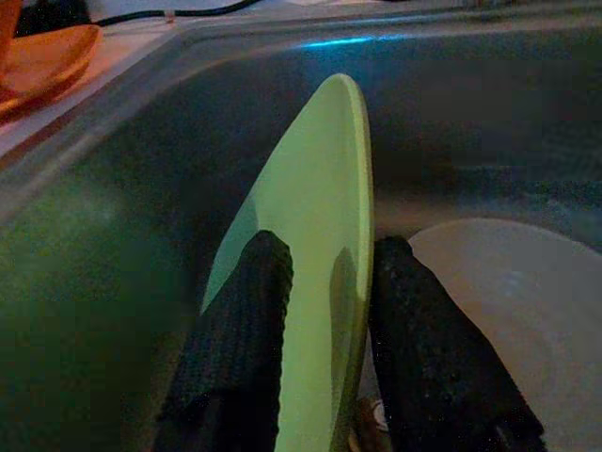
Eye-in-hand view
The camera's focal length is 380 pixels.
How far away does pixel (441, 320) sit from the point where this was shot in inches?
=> about 2.6 inches
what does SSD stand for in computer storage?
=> Solid-state drive
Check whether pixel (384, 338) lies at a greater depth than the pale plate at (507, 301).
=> no
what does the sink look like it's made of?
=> It looks like metal, probably stainless steel.
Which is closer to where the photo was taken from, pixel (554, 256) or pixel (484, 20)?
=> pixel (484, 20)
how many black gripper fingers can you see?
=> Two black fingers are visible.
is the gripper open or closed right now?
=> Closed on a green plate
